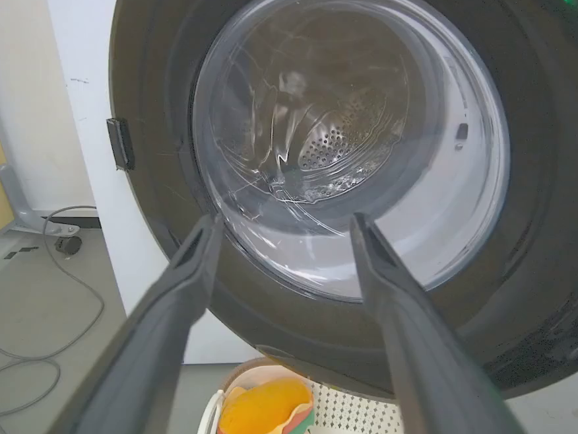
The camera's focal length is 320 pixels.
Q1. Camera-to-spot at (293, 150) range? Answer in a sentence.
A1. The z-distance from the camera to the spot at (293, 150) is 45.9cm.

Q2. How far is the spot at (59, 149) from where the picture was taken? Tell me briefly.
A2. The scene depth at the spot at (59, 149) is 94.7cm.

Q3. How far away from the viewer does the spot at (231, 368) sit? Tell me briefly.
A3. The camera is separated from the spot at (231, 368) by 64.5cm.

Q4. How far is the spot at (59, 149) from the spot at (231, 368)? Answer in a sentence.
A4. The estimated distance from the spot at (231, 368) to the spot at (59, 149) is 81.8cm.

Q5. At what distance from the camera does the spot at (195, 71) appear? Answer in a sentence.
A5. In camera coordinates, the spot at (195, 71) has a depth of 36.3cm.

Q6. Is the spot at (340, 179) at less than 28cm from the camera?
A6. No.

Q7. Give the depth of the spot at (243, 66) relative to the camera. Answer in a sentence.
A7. The camera sees the spot at (243, 66) at a depth of 38.4cm.

